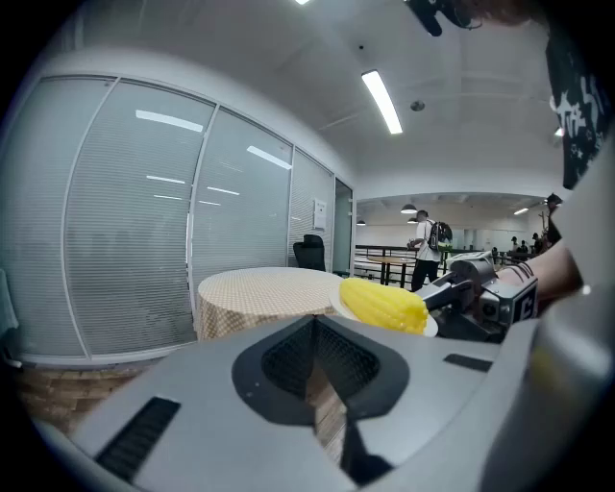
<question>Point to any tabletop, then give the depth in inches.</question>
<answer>258,287, 31.6 inches</answer>
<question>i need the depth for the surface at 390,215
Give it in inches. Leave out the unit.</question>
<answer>155.0</answer>
